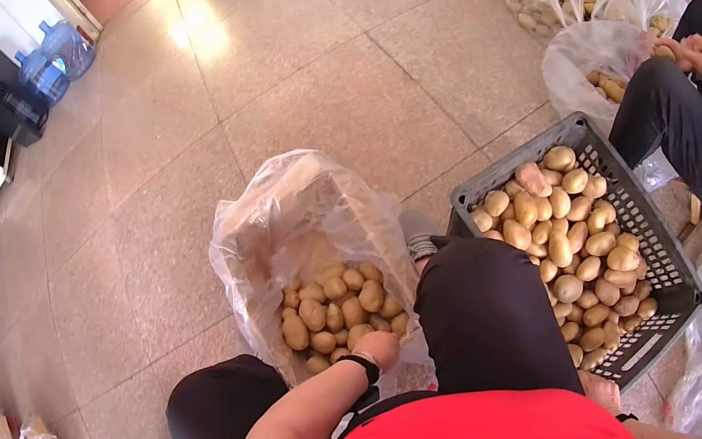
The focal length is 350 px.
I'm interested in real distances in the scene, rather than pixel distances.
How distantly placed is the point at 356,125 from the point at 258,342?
2.084 feet

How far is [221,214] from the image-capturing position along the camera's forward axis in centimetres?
79.7

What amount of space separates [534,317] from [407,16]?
1085 mm

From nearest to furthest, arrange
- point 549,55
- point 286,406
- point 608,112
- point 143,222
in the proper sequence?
point 286,406 → point 608,112 → point 549,55 → point 143,222

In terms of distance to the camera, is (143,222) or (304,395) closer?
(304,395)

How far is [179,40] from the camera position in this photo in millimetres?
1266

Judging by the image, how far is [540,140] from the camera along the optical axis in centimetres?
57.6

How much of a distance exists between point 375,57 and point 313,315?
0.796 meters

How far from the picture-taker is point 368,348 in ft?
1.863

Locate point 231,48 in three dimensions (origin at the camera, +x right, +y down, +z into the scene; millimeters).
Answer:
(-483, -653, 1197)

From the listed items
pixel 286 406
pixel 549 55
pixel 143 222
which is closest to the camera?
pixel 286 406

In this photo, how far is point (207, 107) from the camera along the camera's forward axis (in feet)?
3.662

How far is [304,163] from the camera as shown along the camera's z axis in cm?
75.6

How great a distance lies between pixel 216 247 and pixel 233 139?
1.520ft

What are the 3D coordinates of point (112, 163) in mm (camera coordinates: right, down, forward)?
(-993, -204, 1184)

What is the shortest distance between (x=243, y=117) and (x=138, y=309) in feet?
2.373

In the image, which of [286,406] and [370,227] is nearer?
[286,406]

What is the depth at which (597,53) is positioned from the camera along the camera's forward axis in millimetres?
767

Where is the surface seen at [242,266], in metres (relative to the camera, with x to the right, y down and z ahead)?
(-0.228, 0.101, 0.709)

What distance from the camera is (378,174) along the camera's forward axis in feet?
3.022

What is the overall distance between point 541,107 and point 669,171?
1.406 feet

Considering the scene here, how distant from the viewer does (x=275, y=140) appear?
39.91 inches

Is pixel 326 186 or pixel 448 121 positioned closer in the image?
pixel 326 186
